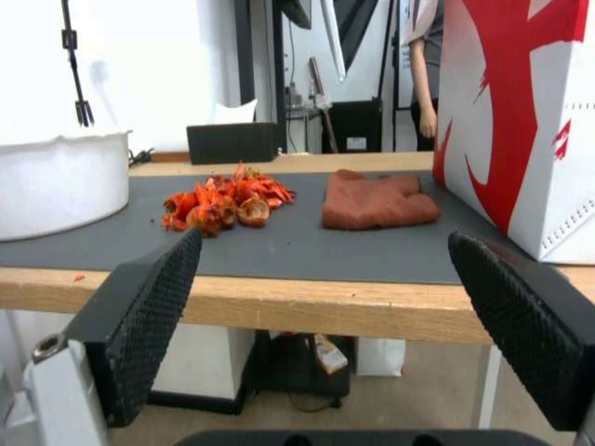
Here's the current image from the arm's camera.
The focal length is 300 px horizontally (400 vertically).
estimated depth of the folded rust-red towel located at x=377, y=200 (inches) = 13.8
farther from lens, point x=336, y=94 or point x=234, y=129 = point x=336, y=94
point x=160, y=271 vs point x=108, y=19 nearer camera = point x=160, y=271
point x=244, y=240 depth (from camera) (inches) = 13.0
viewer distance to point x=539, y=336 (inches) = 3.1
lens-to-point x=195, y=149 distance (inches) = 32.4
